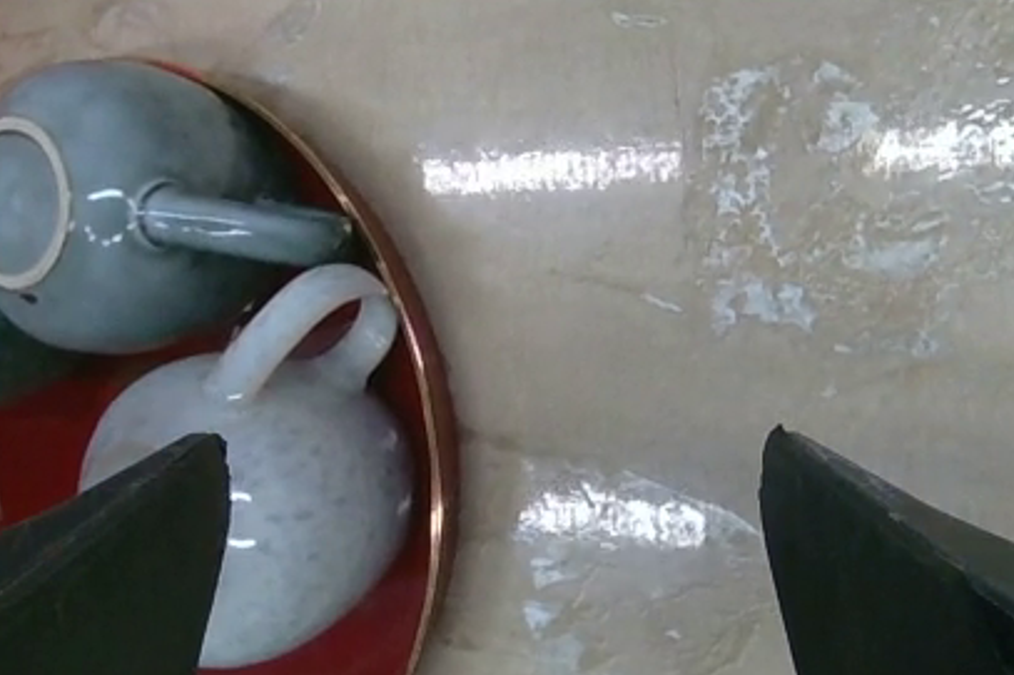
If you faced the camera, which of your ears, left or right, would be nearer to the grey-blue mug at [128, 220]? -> right
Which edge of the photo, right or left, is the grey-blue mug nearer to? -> left
